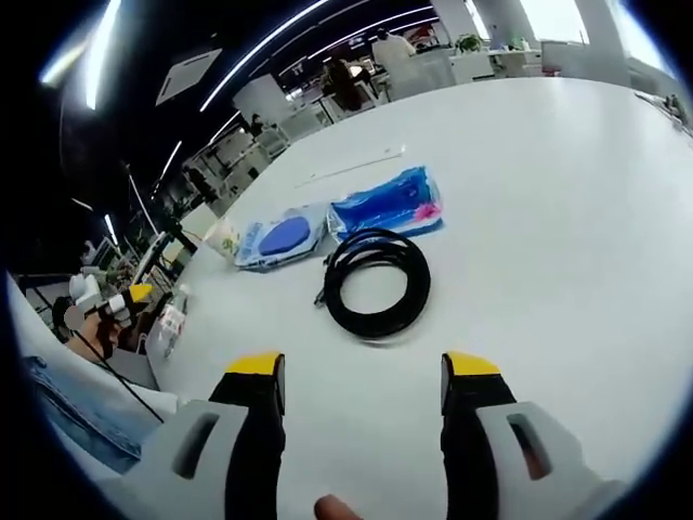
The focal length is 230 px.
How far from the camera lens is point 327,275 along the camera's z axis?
0.234 m

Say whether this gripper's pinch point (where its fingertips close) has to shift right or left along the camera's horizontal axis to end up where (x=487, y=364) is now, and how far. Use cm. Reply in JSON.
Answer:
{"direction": "right", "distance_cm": 4.5}

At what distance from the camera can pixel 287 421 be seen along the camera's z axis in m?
0.156

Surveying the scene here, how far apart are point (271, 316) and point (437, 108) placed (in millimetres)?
619

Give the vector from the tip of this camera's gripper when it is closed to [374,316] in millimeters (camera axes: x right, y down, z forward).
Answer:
(3, -4, 54)

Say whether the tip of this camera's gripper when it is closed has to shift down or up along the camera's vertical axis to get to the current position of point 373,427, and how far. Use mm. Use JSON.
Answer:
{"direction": "down", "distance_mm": 69}

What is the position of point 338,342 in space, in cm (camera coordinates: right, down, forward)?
(-1.7, 8.0, 19.4)

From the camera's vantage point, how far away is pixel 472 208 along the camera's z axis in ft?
0.733

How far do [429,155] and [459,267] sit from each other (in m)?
0.236

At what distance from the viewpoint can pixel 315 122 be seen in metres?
2.522

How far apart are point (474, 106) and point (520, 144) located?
0.257 meters

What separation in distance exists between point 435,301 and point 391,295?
0.138 feet

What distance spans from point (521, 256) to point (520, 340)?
7.6 cm

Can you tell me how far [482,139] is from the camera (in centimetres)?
30.8

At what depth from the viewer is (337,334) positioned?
0.659ft

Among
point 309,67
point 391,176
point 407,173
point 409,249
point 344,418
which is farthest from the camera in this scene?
point 309,67

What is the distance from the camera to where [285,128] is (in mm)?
2616

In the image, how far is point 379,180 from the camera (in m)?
0.357

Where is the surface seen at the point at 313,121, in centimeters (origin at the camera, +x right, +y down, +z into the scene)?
(-55.8, -168.7, 254.2)

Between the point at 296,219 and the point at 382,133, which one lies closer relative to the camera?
the point at 296,219

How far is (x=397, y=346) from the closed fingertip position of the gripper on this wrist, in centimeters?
4.8

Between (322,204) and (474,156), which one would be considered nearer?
(474,156)

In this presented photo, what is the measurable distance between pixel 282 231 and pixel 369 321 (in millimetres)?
253

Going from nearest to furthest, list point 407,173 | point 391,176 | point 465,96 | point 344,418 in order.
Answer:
point 344,418
point 407,173
point 391,176
point 465,96

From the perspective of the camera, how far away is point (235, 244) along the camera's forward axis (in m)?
0.399

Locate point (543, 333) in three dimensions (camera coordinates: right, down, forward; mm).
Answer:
(130, 56, 114)
